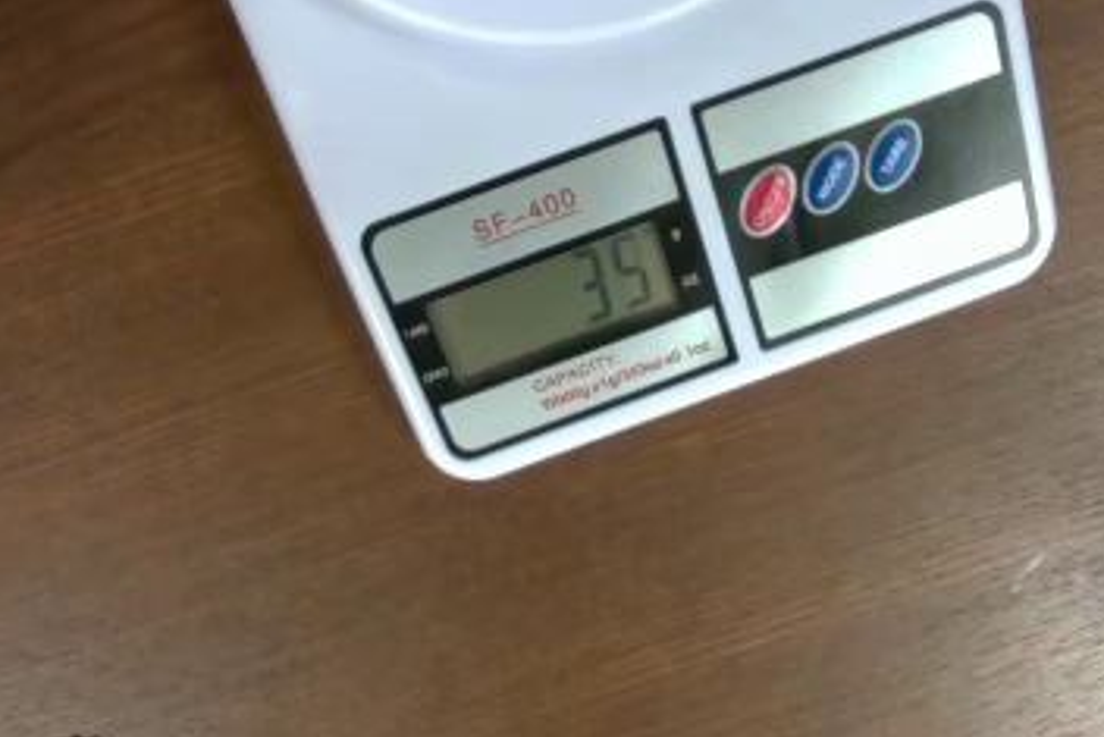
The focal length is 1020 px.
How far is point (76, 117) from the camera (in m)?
0.221
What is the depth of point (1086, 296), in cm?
25.2
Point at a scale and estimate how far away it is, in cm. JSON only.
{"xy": [660, 111], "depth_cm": 21.0}
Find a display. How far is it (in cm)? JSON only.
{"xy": [597, 286], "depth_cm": 22.1}
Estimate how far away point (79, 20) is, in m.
0.216
